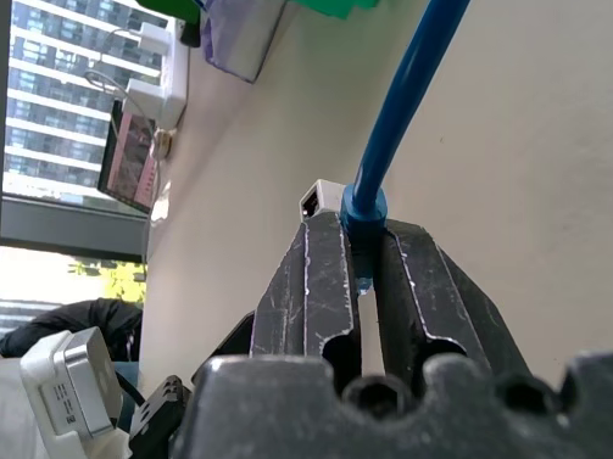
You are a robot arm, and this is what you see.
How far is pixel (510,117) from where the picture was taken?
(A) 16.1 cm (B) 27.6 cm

A

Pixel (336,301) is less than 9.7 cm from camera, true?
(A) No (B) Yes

B

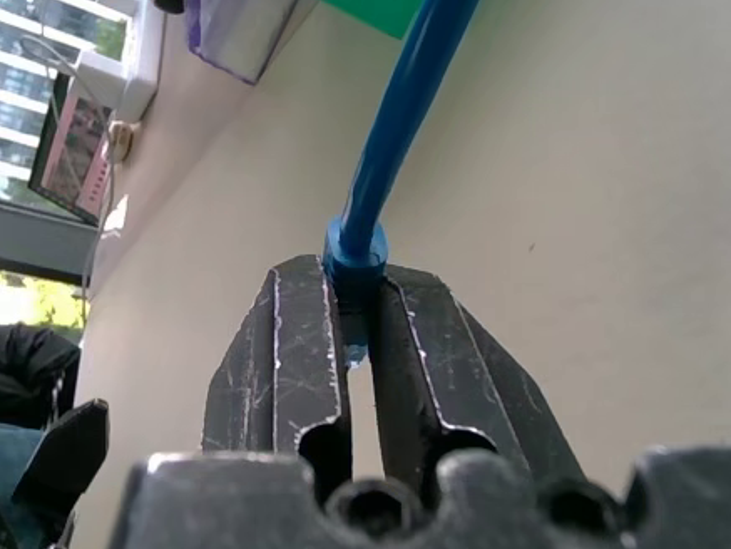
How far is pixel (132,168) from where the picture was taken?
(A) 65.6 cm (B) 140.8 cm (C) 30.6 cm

A

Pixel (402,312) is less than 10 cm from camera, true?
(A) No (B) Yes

B

